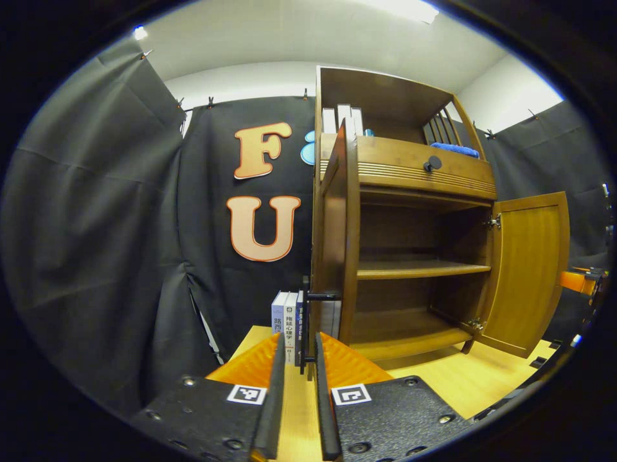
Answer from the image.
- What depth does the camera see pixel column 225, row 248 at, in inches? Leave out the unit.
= 35.7
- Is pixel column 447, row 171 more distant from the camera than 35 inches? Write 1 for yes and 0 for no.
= 0
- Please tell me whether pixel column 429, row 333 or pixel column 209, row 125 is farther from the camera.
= pixel column 209, row 125
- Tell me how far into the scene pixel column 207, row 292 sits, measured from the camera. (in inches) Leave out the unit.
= 35.0
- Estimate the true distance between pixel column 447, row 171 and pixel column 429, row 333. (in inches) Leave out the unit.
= 24.3
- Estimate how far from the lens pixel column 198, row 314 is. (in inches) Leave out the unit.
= 34.1
